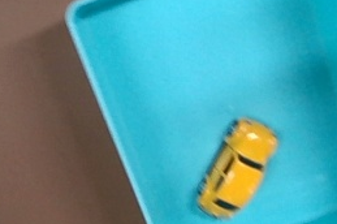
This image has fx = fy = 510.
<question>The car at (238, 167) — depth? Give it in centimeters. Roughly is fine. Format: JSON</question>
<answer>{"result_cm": 50}</answer>
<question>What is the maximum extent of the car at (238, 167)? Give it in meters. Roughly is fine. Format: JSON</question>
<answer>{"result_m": 0.11}</answer>
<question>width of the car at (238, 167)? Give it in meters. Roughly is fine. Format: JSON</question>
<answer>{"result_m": 0.05}</answer>
